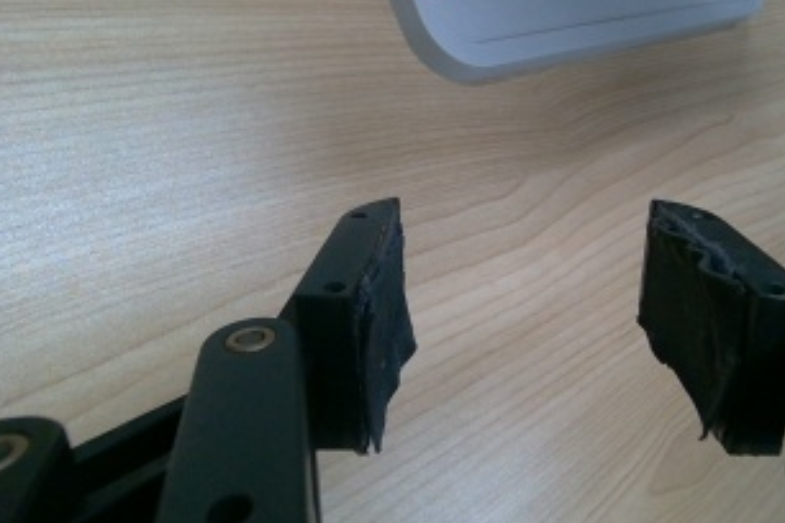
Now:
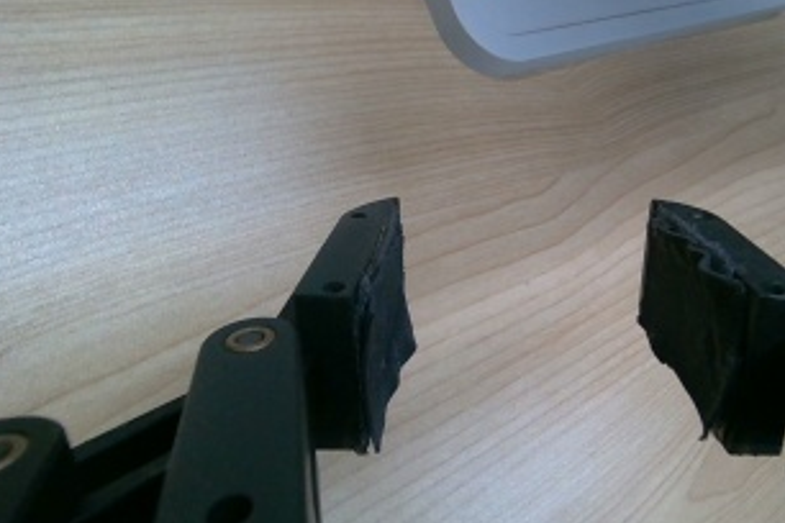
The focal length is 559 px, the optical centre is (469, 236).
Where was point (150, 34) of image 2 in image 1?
[114, 36]
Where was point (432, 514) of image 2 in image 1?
[398, 510]
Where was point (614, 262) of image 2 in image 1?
[577, 263]
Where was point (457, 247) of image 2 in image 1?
[424, 248]
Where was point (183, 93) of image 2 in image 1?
[148, 95]
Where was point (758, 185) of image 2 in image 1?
[716, 189]
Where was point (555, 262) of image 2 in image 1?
[520, 263]
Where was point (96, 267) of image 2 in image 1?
[57, 268]
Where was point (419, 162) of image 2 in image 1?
[385, 165]
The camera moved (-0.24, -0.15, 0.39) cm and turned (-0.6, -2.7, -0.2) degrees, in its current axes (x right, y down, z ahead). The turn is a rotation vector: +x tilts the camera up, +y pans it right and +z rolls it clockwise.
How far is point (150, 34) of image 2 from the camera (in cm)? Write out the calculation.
Match in image 1: (114, 36)
Lens distortion: small
Corrected for the turn = (114, 36) rotated by (0.6, 2.7, 0.2) degrees = (149, 34)
Parallax in x = 149 − 150 = -1 px, too small to triangulate
Estimated depth ≈ 13.9 cm
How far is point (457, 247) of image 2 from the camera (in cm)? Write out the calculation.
Match in image 1: (424, 248)
Lens distortion: small
Corrected for the turn = (424, 248) rotated by (0.6, 2.7, 0.2) degrees = (450, 242)
Parallax in x = 450 − 457 = -7 px, too small to triangulate
Estimated depth ≈ 17.5 cm
